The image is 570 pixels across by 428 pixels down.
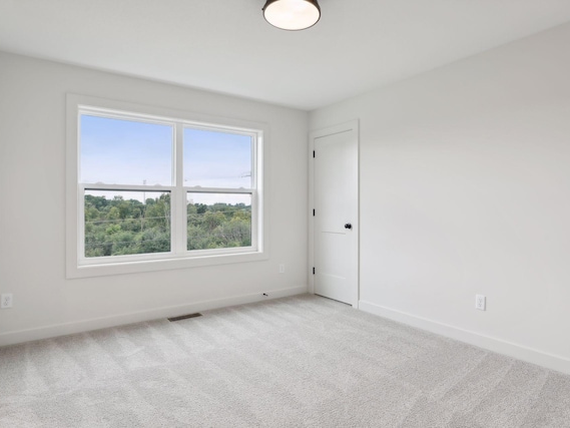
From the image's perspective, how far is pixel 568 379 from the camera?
2.45m

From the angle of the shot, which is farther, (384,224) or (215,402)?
(384,224)

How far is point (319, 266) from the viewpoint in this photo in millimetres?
4803

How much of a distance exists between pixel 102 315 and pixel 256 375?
1844 millimetres

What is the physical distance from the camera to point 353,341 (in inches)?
124

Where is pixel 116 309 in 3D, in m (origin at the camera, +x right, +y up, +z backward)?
(-1.66, -0.94, -3.57)

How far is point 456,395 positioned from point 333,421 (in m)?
0.85

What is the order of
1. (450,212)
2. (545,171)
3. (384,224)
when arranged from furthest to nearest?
(384,224) > (450,212) > (545,171)

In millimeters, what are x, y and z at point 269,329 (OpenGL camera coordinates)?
(-144, -1113, -3473)

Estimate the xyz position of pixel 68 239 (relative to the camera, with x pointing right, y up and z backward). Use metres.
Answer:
(-1.98, -0.23, -3.31)

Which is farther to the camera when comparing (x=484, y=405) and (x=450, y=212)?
(x=450, y=212)

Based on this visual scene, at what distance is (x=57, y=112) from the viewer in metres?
3.26

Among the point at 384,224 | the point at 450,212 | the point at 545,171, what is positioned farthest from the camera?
the point at 384,224

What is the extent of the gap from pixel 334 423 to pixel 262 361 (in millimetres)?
911

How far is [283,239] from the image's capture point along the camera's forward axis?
475 cm

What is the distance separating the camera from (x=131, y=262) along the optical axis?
3.71m

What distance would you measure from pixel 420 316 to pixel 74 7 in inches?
149

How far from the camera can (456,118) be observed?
10.6 feet

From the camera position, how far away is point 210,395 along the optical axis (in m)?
2.27

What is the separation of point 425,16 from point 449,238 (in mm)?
1859

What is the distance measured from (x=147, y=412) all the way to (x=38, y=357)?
134 cm

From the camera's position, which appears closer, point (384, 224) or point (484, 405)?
point (484, 405)

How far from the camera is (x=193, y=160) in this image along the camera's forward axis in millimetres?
4170
